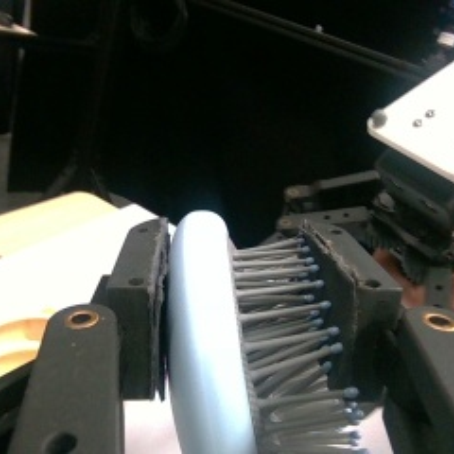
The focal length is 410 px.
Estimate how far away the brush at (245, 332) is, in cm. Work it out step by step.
True size ≈ 3.5 cm
Opposite edges: (169, 335), (338, 330)
Apparent size = √((338 - 169)² + (335 - 330)²) = 169 px
Depth = focal length × true size / apparent size = 410 × 3.5 / 169 = 8.5 cm
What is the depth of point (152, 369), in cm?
8.2
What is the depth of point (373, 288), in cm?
7.9
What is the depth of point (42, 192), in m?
1.661
